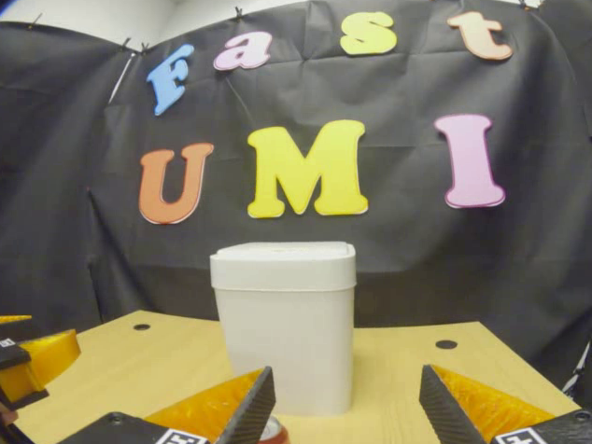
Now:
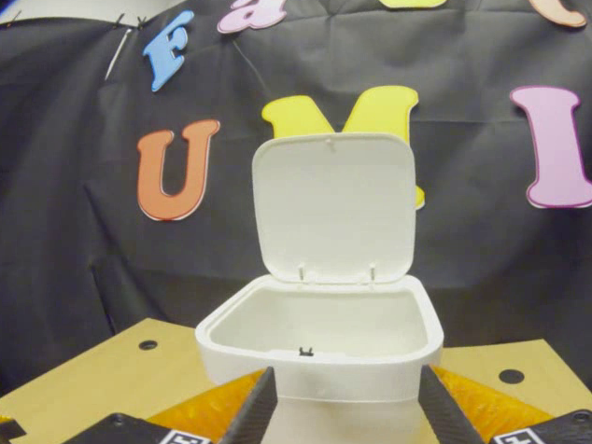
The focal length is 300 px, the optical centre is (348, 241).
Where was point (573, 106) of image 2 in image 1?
[486, 128]
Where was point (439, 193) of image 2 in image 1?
[378, 200]
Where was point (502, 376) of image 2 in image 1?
[439, 345]
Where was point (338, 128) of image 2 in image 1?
[304, 153]
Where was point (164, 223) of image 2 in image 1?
[162, 226]
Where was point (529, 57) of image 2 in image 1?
[456, 90]
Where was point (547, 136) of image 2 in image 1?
[462, 153]
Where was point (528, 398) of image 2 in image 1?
[460, 357]
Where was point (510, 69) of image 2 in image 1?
[439, 101]
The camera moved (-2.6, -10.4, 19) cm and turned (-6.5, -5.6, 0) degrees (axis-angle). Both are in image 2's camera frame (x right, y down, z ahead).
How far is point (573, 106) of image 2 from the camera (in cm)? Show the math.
Same point in image 1: (486, 128)
Lens distortion: too large to triangulate
Depth by eye ≈ 43.4 cm
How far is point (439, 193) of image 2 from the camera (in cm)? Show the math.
Same point in image 1: (378, 200)
Lens distortion: too large to triangulate
Depth by eye ≈ 57.5 cm
